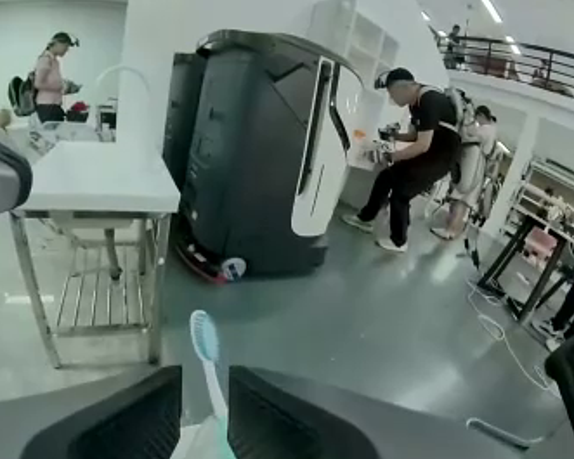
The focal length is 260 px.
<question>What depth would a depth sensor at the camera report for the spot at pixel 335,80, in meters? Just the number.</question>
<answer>1.02</answer>
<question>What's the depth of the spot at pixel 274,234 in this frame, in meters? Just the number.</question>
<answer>1.15</answer>
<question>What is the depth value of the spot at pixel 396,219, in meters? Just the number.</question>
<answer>2.20</answer>
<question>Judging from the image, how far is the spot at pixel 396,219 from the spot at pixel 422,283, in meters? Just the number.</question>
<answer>0.59</answer>
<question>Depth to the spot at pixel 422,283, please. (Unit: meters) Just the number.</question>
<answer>1.83</answer>
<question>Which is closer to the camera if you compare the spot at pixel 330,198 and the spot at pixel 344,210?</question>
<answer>spot at pixel 330,198</answer>
